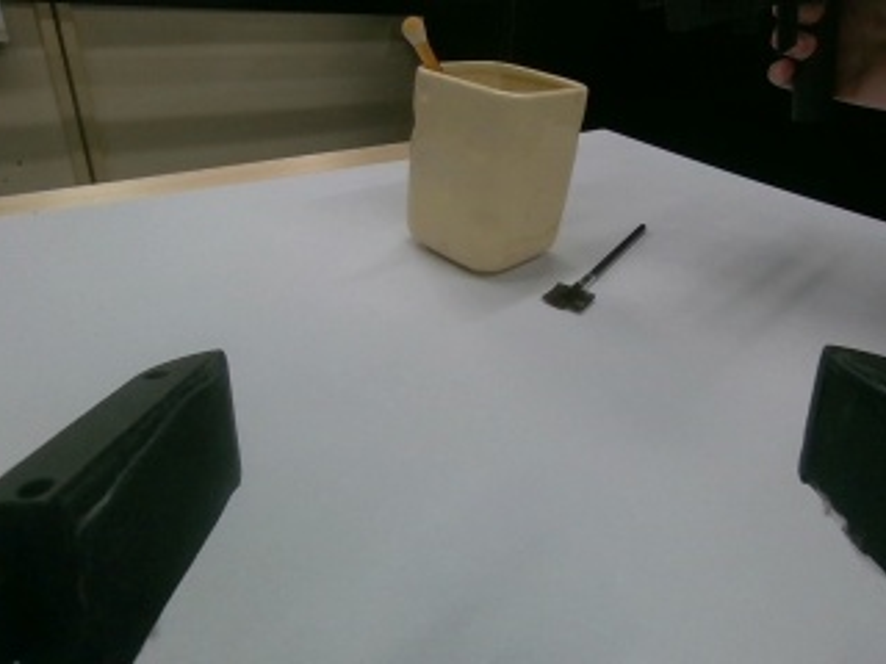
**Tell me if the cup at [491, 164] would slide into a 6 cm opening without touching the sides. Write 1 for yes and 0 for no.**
0

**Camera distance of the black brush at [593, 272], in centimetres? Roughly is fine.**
39 cm.

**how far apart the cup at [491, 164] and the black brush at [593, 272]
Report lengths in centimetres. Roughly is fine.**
About 11 cm apart.

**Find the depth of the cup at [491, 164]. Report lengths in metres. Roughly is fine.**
I'd say 0.33 m.

